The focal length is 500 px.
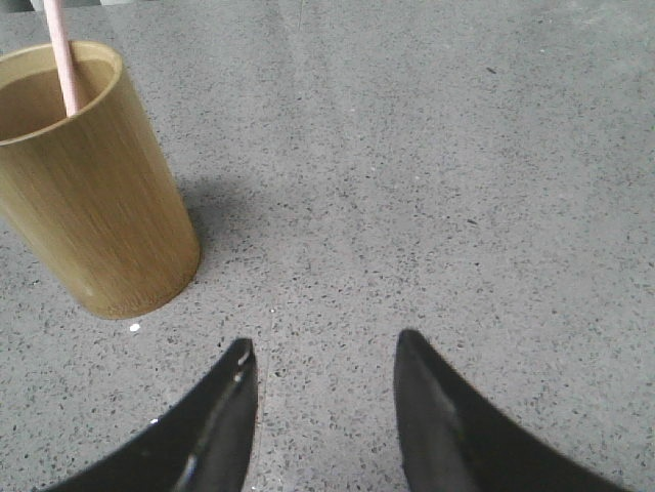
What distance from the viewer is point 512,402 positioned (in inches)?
9.54

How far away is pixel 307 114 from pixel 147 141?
0.190 metres

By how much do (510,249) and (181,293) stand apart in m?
0.197

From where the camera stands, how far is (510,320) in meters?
0.271

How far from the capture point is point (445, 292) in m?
0.286

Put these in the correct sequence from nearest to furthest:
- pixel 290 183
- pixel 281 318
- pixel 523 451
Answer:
pixel 523 451 → pixel 281 318 → pixel 290 183

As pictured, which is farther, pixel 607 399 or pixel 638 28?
pixel 638 28

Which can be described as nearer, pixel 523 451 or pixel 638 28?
pixel 523 451

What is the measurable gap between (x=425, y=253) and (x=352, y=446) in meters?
0.121

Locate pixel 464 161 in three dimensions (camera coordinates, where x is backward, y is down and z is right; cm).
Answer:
(-35.6, -5.1, 9.9)

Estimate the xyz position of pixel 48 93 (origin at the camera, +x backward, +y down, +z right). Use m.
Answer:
(-0.259, -0.071, -0.140)

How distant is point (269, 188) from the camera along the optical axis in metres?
0.356

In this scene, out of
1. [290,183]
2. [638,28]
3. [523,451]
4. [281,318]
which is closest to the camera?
[523,451]

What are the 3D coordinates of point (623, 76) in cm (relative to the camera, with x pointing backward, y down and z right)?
(-40.5, -12.6, 23.9)

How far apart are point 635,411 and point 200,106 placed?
0.369 m

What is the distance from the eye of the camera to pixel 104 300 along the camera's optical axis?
276 mm

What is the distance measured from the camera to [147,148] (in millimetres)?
242

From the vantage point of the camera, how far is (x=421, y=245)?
31.0cm

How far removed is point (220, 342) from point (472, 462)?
0.226 metres

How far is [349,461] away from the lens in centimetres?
23.1

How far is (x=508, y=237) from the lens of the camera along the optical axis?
0.308 metres

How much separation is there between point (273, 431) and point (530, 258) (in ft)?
0.570
